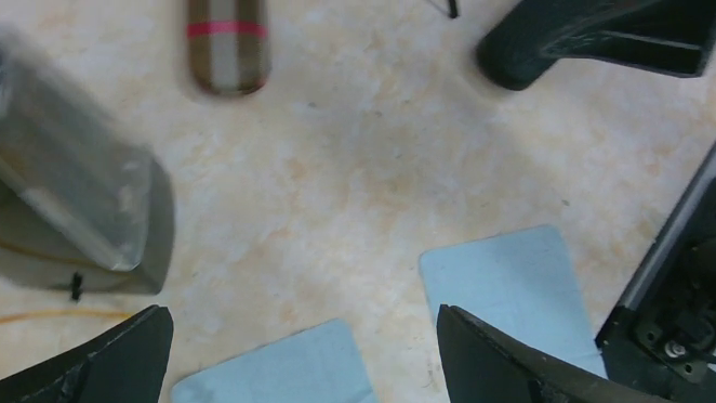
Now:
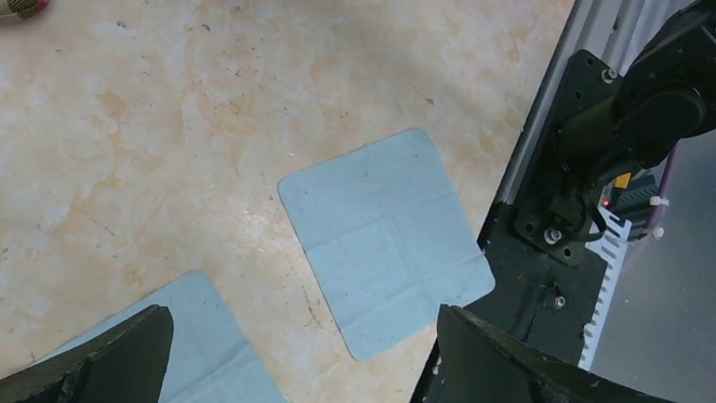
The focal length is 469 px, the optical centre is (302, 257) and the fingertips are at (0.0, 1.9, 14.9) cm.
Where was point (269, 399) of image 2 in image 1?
out of view
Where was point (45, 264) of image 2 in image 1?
[222, 291]
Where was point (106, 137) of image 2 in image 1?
[286, 194]
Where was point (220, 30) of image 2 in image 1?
[390, 118]
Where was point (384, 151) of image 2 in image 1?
[517, 241]
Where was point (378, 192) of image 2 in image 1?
[506, 277]
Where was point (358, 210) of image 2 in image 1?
[487, 291]
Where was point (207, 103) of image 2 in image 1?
[370, 178]
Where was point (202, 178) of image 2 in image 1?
[357, 240]
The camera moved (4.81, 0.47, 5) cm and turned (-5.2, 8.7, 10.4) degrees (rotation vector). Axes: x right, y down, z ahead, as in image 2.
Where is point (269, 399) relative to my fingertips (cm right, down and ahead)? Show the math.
Same point in image 1: out of view, so can't triangulate
Estimated depth ≈ 30.5 cm
Right of the camera = (x - centre x) * depth / focal length = (269 - 302) * 30.5 / 469 = -2.1 cm
Down from the camera = (y - centre y) * depth / focal length = (399 - 257) * 30.5 / 469 = 9.2 cm
Offset = (right, down, depth) - fingertips = (-2.1, 9.2, 30.5) - (0.0, 1.9, 14.9) = (-2.1, 7.3, 15.6) cm
If I closed now, would that point be between the fingertips? no
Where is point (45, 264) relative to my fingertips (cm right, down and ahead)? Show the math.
Same point in image 1: (222, 291)
Lens distortion: small
With the camera's turn undone = (222, 291) rotated by (5.2, -8.7, -10.4) degrees = (151, 270)
Parallax in x = 151 - 45 = 106 px
Pixels from centre = 151 - 302 = -151 px
Depth = (focal length * move right - pixels from centre * move ahead) / parallax = (469 * 4.81 - (-151) * 5) / 106 = (2255.89 - (-755)) / 106 = 3010.89 / 106 = 28.4 cm
Right of the camera ≈ -15.7 cm
Down from the camera ≈ 0.4 cm
Offset = (right, down, depth) - fingertips = (-15.7, 0.4, 28.4) - (0.0, 1.9, 14.9) = (-15.7, -1.5, 13.5) cm
If I closed now, would that point be between the fingertips? no
